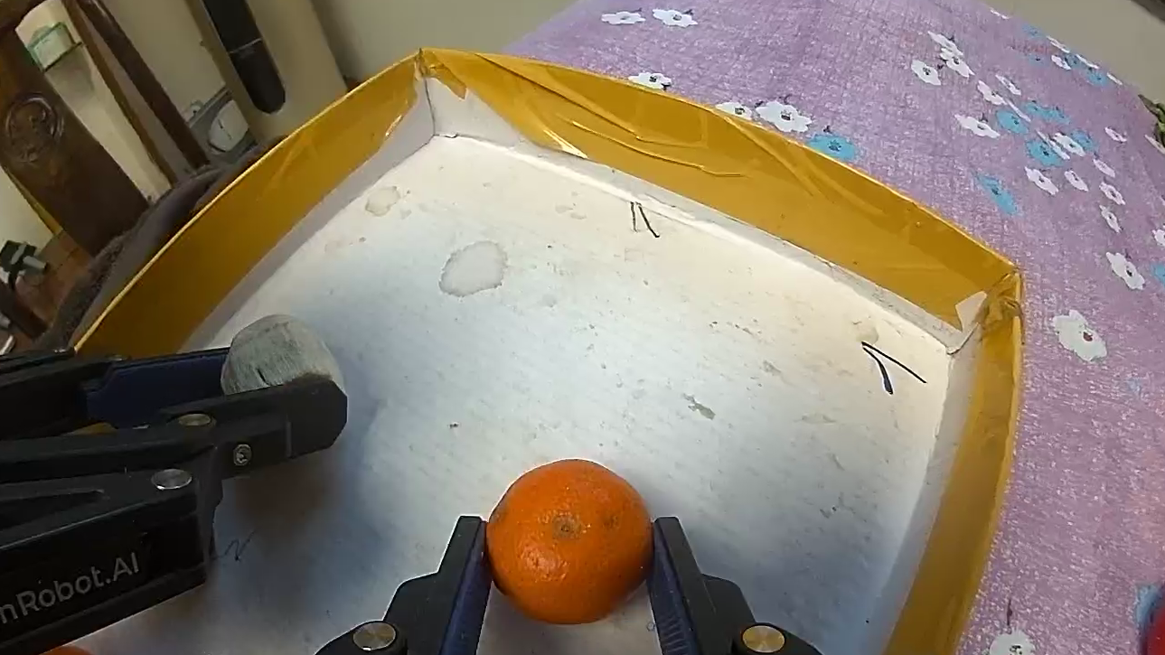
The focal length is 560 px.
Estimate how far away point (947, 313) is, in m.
0.139
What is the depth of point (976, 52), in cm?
25.0
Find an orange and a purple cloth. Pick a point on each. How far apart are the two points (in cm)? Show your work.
Orange: pixel (568, 534), depth ≈ 10.1 cm
Purple cloth: pixel (880, 36), depth ≈ 25.3 cm
Gap across the image ≈ 31.6 cm
Depth gap = 25.3 - 10.1 = 15.2 cm
Straight-line distance = sqrt(gap across the image^2 + depth gap^2) = sqrt(31.6^2 + 15.2^2) = 35.1 cm
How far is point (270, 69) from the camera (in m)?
1.280
